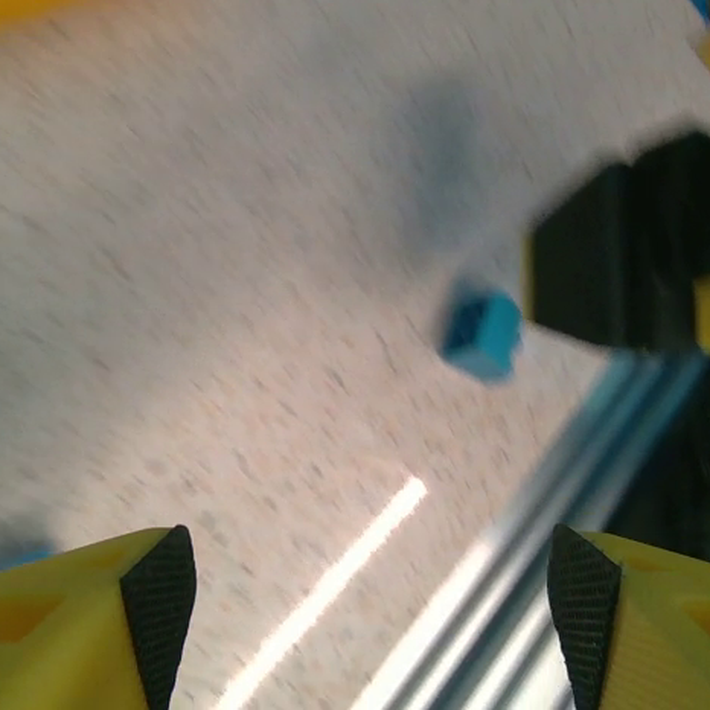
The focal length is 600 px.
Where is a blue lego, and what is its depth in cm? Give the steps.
Pixel: (483, 328)
Opposite edges: (473, 376), (491, 292)
Size in pixels = sqrt((491 - 473)**2 + (376 - 292)**2) = 86 px
Physical size ~ 4.0 cm
Depth = focal length * physical size / size in pixels = 600 * 4.0 / 86 = 27.9 cm
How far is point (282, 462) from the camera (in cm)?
24.6
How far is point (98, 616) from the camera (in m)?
0.06
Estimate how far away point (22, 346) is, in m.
0.22
